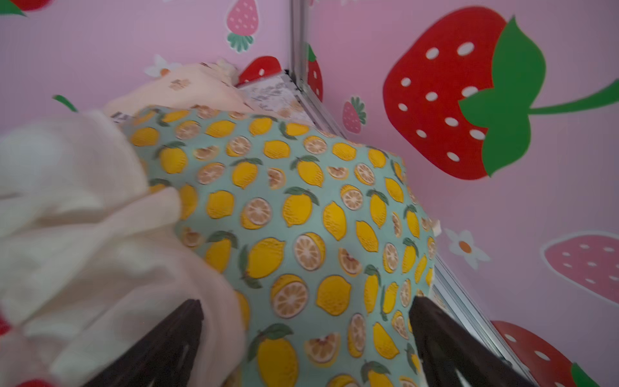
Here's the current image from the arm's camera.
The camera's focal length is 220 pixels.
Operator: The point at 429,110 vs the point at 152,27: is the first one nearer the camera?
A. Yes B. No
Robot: A
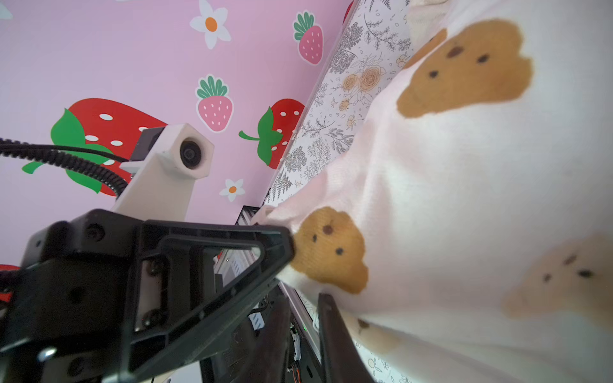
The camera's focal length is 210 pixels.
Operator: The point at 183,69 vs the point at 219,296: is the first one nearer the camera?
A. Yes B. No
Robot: B
